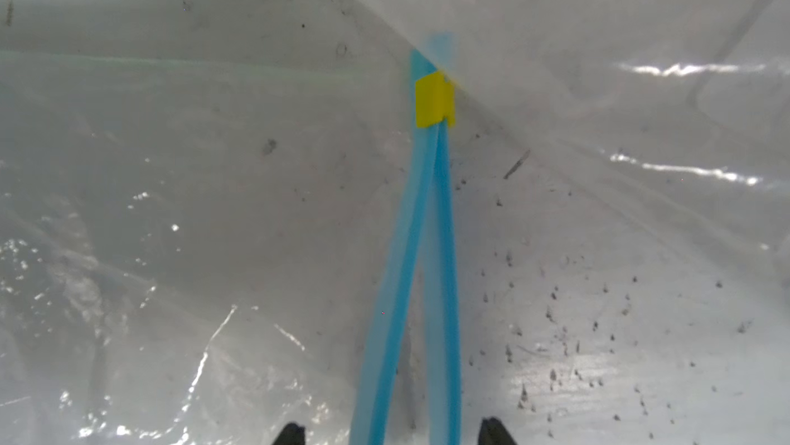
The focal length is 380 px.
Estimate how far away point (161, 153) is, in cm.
13.2
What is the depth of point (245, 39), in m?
0.126
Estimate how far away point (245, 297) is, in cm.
13.2
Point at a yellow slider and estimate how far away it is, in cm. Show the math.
Location: (432, 99)
Endpoints: (434, 72), (435, 124)
Span in the image = sqrt((435 - 434)^2 + (124 - 72)^2) = 52 px
Actual span: about 1.5 cm
Distance = focal length * actual span / span in the image = 380 * 1.5 / 52 = 11.0 cm
